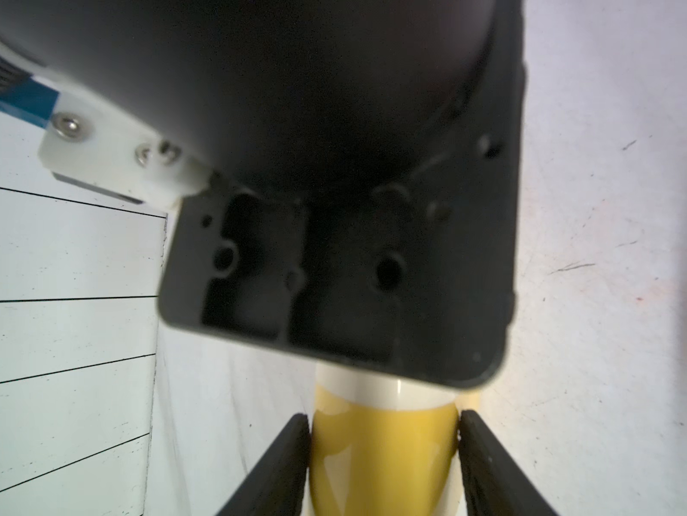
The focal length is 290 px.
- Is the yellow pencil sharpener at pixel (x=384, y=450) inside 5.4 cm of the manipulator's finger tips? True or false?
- true
